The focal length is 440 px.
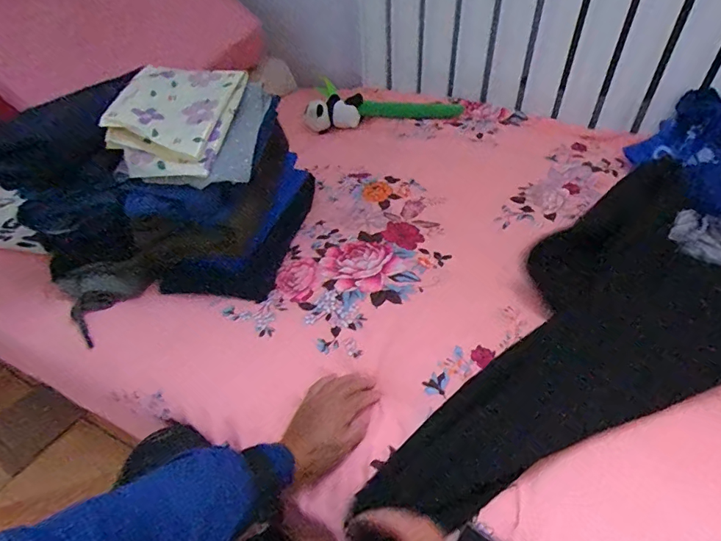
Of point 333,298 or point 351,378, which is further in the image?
point 333,298

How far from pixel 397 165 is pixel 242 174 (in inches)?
14.98

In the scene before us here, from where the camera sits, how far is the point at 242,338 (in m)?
0.654

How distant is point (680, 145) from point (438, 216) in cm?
45.7

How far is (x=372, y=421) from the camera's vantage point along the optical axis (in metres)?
0.544

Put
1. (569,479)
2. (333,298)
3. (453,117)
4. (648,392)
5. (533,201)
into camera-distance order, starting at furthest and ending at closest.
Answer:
(453,117), (533,201), (333,298), (648,392), (569,479)

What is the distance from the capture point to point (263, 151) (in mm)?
661

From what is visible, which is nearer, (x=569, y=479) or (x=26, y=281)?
(x=569, y=479)

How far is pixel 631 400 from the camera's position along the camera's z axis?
51.6cm

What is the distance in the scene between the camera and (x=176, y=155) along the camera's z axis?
1.978 ft

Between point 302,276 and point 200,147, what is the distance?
23.5 cm

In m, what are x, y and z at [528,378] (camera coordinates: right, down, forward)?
(0.202, 0.131, 0.533)

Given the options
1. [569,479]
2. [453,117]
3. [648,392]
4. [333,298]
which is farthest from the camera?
[453,117]

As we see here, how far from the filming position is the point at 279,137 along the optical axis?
704 mm

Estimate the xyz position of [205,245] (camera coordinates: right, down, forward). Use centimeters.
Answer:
(-23.7, -3.8, 67.8)

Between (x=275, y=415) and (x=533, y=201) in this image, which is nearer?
(x=275, y=415)

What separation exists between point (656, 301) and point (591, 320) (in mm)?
94

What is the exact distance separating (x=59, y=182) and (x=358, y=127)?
613 mm

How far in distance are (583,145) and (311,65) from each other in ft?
2.028

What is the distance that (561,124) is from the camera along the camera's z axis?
0.963 meters

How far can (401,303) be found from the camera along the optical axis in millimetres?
649

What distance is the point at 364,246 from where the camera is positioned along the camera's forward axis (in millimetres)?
744

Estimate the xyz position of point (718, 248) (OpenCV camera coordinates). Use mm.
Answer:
(534, -33, 660)
